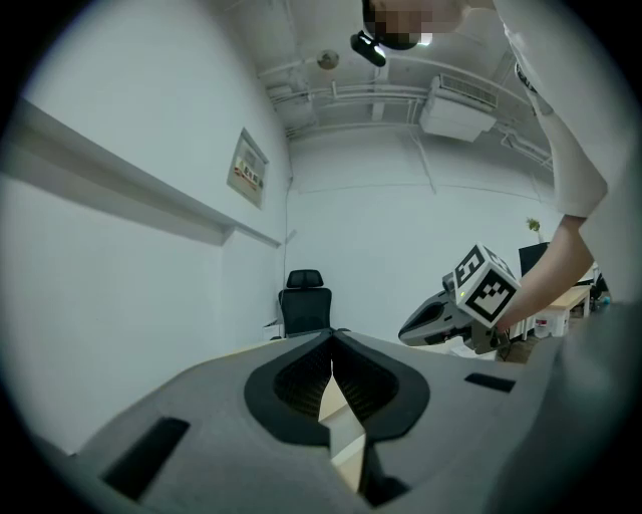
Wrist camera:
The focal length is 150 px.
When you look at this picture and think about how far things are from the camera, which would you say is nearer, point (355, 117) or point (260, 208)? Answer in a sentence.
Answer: Point (260, 208) is nearer the lens.
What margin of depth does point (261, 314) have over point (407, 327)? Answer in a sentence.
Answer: It's 0.95 m deeper.
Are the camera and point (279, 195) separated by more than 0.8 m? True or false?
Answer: True
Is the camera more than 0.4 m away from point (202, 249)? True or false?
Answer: True
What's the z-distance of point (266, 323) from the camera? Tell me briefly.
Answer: Around 1.25 m.
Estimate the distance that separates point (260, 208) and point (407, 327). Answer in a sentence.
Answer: I get 1.34 m.
